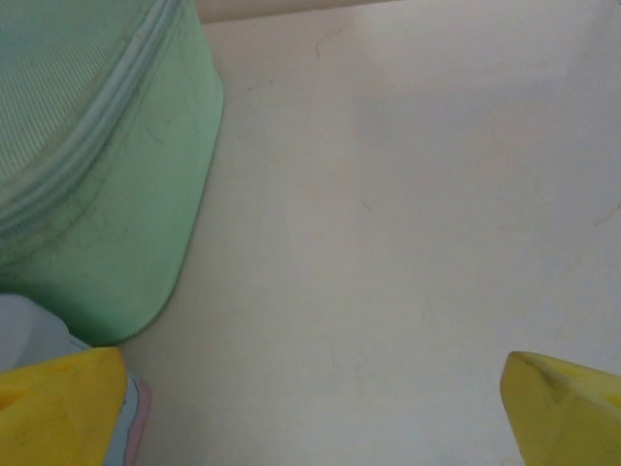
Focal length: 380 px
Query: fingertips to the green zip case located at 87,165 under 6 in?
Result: yes
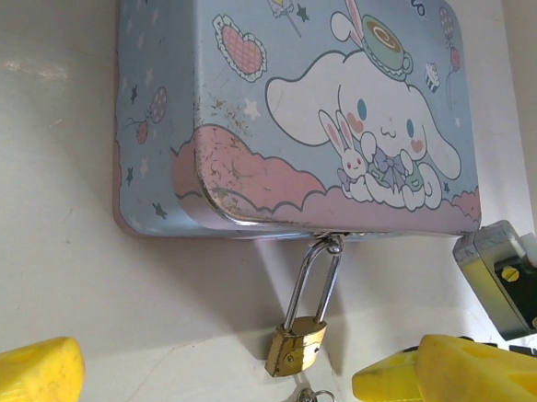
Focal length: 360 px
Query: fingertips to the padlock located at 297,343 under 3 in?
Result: no
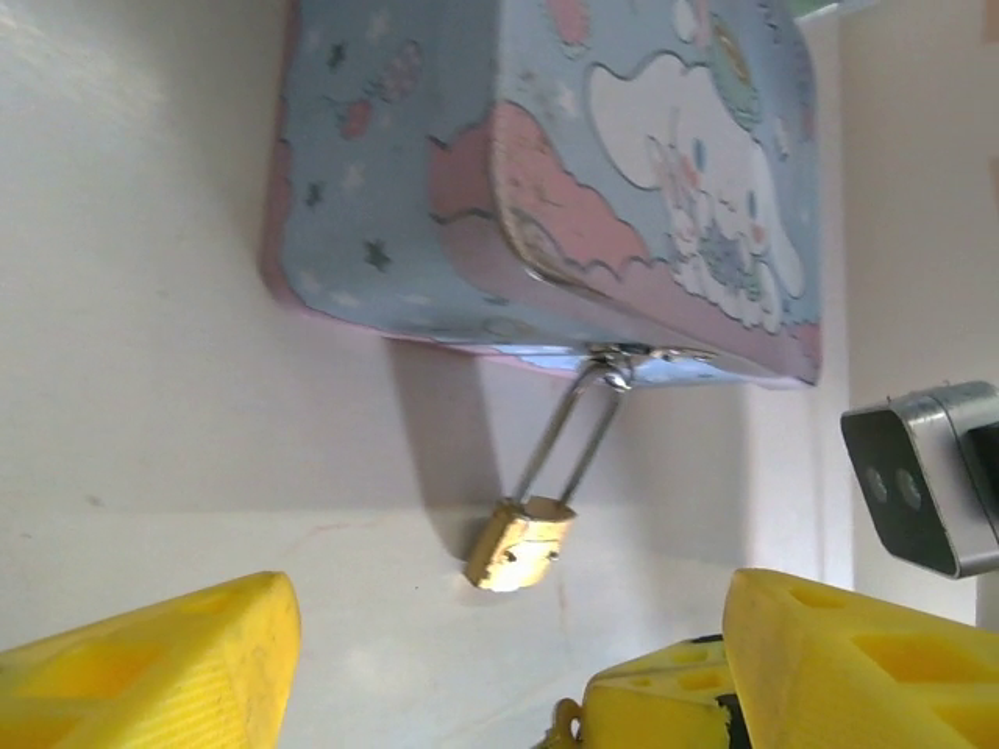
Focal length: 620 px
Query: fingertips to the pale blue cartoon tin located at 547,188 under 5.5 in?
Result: yes
